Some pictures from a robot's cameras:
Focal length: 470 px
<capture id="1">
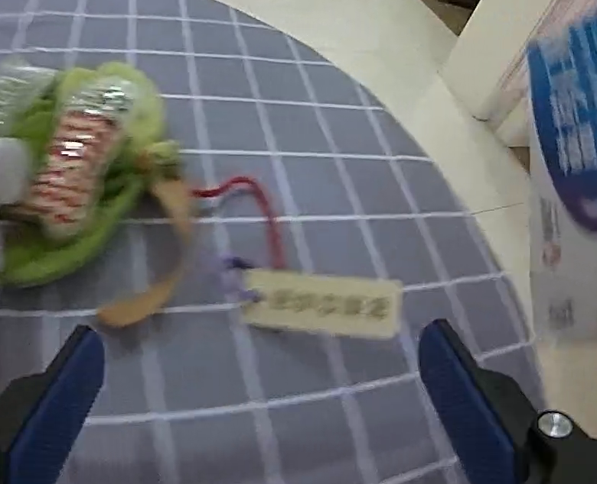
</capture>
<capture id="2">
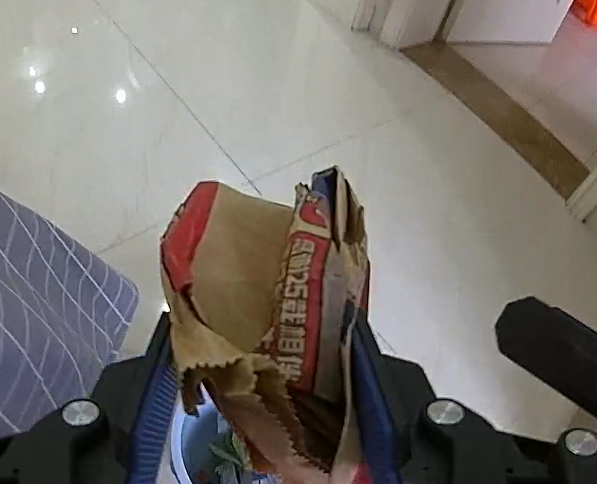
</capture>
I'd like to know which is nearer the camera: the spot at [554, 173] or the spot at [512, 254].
the spot at [512, 254]
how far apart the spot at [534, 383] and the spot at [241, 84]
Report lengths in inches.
43 inches
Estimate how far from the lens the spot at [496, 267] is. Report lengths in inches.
44 inches
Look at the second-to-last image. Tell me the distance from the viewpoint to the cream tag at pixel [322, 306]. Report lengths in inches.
7 inches
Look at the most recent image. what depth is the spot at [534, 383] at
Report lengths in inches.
37 inches
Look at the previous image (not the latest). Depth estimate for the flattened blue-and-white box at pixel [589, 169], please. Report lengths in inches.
5 inches
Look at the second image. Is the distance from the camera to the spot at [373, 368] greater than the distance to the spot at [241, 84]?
nope
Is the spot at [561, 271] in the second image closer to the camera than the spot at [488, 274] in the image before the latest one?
nope
